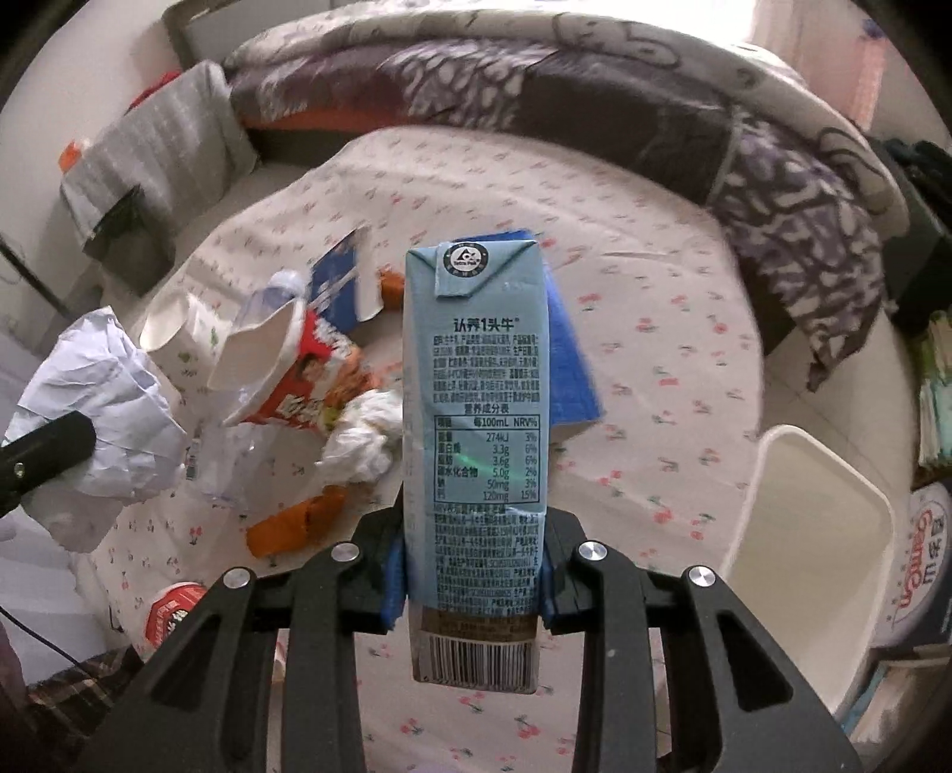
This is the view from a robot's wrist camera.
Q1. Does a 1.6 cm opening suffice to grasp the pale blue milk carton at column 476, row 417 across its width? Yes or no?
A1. No

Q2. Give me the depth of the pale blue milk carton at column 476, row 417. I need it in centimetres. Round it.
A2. 8 cm

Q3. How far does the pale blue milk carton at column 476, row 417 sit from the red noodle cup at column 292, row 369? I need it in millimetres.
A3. 120 mm

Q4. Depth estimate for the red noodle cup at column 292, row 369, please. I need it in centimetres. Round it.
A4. 16 cm

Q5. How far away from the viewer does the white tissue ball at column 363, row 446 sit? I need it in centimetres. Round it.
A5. 18 cm

